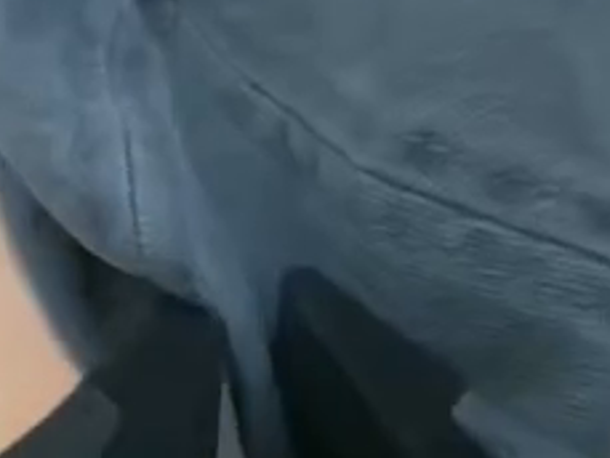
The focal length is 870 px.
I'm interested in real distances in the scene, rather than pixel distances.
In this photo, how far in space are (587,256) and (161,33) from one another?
0.07 m

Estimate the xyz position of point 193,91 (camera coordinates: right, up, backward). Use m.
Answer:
(-0.016, 0.020, -0.122)

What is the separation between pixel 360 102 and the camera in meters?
0.13

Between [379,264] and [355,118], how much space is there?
22mm

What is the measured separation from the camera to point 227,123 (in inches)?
4.85

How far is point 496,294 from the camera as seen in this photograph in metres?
0.13

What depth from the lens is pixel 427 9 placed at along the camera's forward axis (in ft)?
0.45

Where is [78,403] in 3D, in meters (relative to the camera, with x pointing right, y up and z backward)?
(-0.019, -0.014, -0.070)

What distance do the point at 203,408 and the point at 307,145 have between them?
61 millimetres

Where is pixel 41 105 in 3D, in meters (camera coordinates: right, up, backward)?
(-0.034, 0.016, -0.108)

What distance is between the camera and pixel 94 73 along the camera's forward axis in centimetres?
11.3

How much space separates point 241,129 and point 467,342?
0.04 metres

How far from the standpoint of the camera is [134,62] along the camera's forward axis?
117 millimetres

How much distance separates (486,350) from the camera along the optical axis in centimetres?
13.0

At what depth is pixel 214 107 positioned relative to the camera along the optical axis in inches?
4.84

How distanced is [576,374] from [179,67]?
7.3 centimetres

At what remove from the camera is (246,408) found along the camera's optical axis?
96 millimetres
